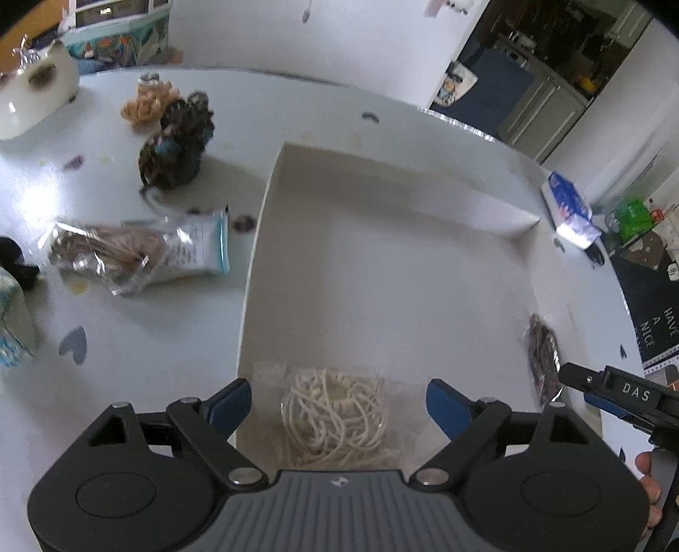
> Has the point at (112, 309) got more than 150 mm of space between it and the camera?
yes
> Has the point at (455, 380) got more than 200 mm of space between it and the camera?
yes
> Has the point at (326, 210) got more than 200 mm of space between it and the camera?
yes
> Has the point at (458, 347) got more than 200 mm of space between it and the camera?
yes
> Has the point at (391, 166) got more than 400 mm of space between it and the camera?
no
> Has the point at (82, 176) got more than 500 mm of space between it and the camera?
no
